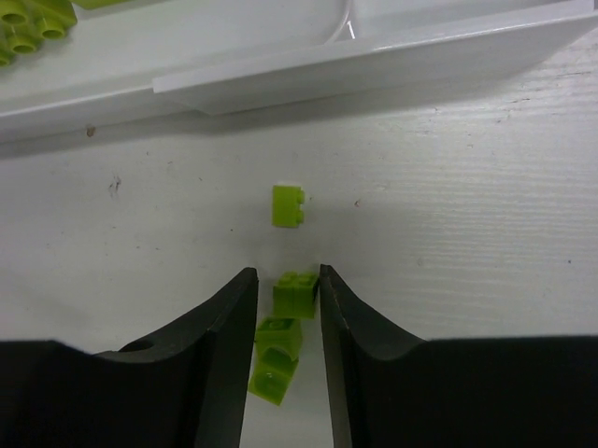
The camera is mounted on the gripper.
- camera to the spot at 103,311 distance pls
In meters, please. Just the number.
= 0.18
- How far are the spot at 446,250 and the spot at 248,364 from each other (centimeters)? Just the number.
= 8
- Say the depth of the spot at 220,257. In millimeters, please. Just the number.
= 162
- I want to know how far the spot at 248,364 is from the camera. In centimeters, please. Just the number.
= 11
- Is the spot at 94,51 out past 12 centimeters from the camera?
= yep
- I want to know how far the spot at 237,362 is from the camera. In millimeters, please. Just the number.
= 96
